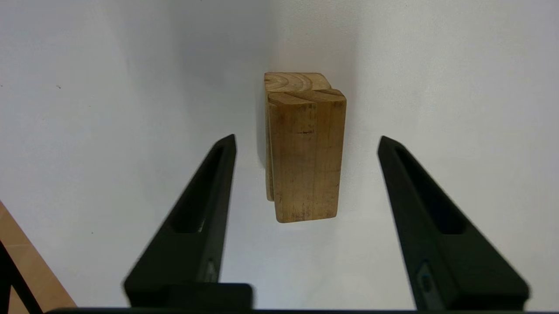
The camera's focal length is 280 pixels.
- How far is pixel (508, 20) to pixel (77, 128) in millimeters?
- The distance is about 222 mm.
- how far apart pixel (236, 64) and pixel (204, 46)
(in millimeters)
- I get 17 mm.
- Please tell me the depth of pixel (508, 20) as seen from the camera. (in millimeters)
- I'd estimate 134 mm.
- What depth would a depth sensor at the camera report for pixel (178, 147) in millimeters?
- It's roughly 157 mm from the lens.
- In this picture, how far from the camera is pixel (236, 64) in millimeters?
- Approximately 137 mm.
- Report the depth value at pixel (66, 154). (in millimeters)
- Pixel (66, 154) sits about 154 mm away.
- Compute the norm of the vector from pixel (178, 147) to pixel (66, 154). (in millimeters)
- My estimate is 61 mm.
